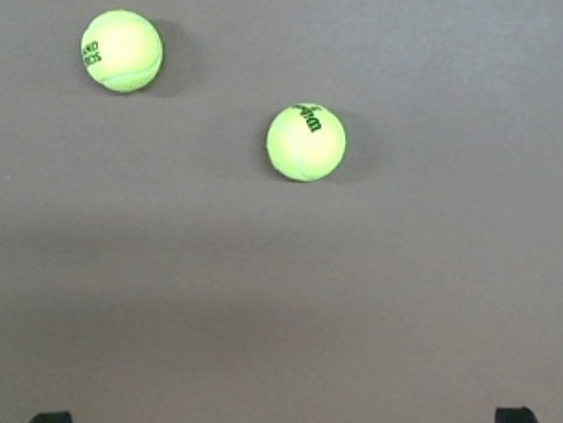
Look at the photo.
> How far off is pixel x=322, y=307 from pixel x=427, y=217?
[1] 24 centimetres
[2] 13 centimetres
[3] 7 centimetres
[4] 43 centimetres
[2] 13 centimetres
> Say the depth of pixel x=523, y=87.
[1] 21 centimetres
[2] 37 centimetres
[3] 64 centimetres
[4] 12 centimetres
[3] 64 centimetres
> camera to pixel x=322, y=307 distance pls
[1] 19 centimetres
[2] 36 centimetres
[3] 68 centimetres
[3] 68 centimetres
